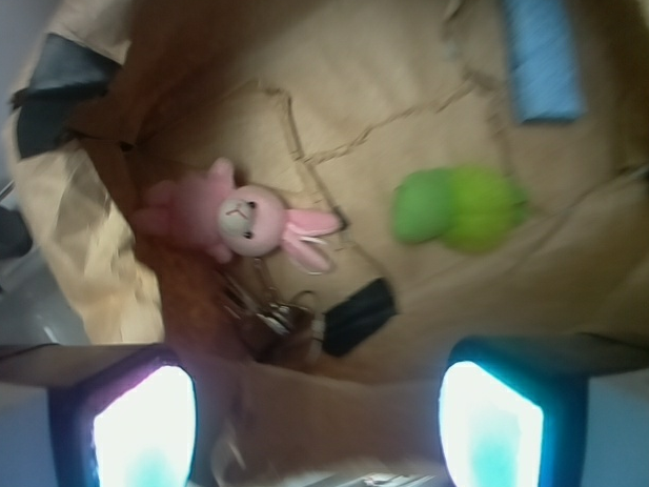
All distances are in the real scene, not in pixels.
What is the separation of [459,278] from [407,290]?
3.1cm

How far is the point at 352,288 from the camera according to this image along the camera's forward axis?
0.207 meters

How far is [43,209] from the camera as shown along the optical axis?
0.330 ft

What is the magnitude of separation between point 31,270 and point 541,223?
0.350m

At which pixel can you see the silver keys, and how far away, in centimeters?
(266, 309), 20.9 centimeters

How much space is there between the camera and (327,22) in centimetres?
18.6

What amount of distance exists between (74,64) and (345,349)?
18.5 cm

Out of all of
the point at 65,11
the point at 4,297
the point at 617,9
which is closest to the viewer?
the point at 65,11

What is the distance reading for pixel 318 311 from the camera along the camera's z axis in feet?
0.689

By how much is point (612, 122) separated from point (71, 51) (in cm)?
25.3

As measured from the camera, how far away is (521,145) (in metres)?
0.192

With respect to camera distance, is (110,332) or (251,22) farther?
(251,22)

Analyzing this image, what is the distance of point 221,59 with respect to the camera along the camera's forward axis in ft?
0.615

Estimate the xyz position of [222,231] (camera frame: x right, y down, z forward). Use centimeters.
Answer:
(-5.1, -0.6, 17.3)

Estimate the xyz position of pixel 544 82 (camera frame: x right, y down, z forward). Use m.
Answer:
(0.110, -0.080, 0.168)

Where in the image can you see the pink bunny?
[239, 222]

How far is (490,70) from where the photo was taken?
18.6cm

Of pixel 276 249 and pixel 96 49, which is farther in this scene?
pixel 276 249

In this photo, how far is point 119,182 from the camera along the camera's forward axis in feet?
0.551
